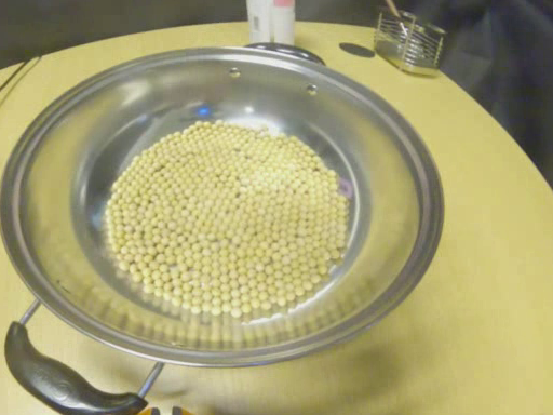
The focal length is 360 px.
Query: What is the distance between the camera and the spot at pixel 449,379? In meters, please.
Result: 0.195 meters
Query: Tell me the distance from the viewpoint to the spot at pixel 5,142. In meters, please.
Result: 0.299 meters
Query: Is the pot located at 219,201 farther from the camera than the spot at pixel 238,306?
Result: yes
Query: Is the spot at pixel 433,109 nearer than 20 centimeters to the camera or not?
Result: no
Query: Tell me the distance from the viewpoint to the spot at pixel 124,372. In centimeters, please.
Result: 17.3 centimeters
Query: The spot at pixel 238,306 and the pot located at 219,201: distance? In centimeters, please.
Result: 8.5 centimeters
